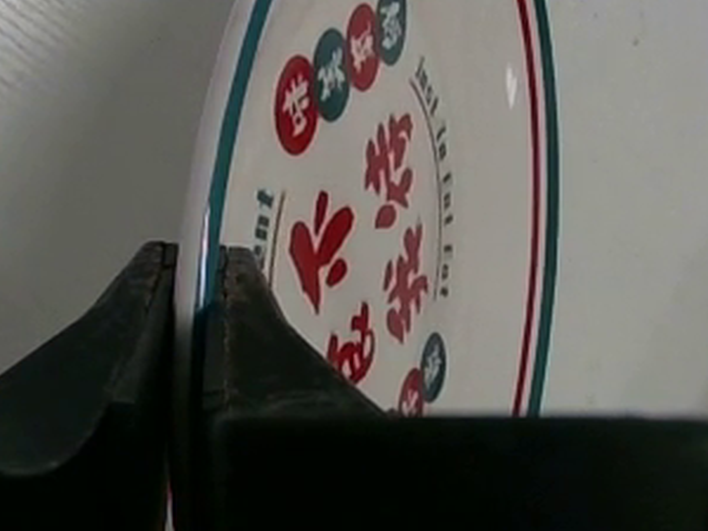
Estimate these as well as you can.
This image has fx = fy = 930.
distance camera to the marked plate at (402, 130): 19.8 cm.
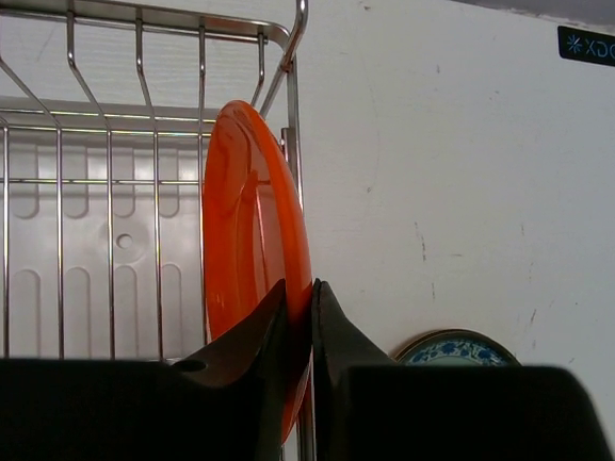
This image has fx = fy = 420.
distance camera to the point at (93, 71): 29.4 cm.
